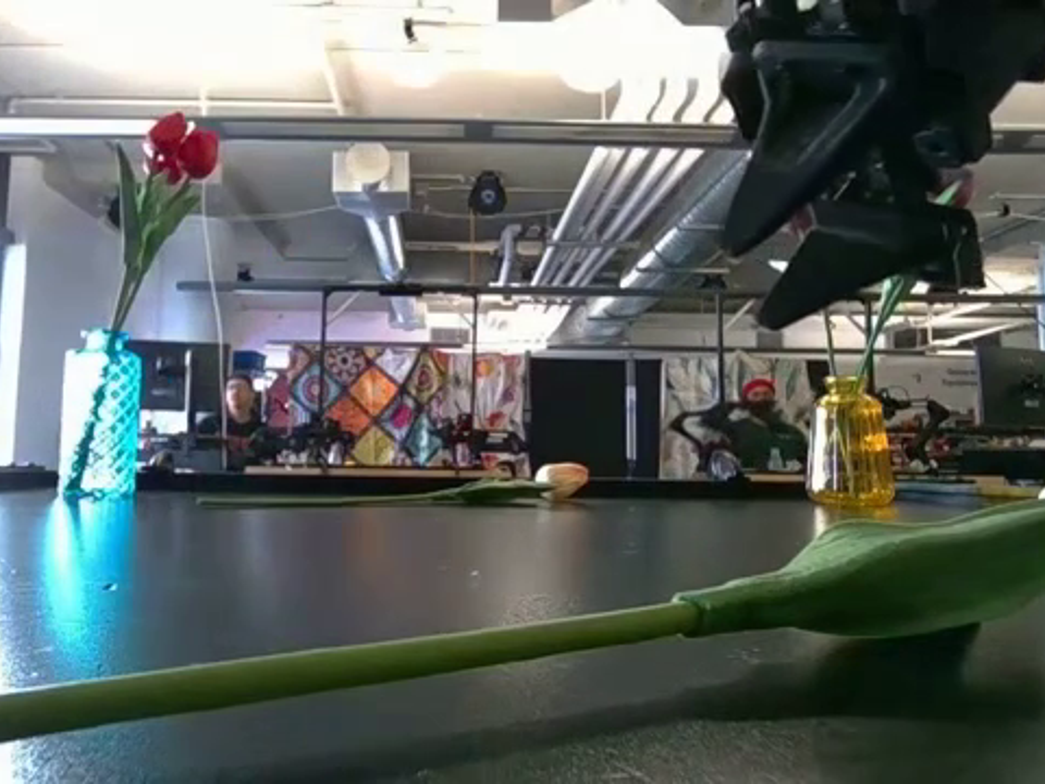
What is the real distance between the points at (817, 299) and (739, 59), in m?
0.118
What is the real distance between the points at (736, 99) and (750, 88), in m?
0.010
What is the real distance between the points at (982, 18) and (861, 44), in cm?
6.2
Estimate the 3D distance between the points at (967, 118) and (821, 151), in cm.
6.7
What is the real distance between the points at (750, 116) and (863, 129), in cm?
11.1
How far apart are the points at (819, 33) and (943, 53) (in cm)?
4.8
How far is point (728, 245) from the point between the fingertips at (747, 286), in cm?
2.7
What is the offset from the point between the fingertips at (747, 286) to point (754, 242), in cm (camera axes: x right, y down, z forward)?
-0.7, -1.3, -2.2
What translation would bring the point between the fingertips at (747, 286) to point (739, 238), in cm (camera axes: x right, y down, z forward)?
-1.2, -1.5, -2.0
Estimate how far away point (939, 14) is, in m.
0.227
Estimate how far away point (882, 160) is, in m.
0.294
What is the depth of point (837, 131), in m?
0.250
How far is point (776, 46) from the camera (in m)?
0.263
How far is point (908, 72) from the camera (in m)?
0.234
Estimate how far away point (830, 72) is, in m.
0.252
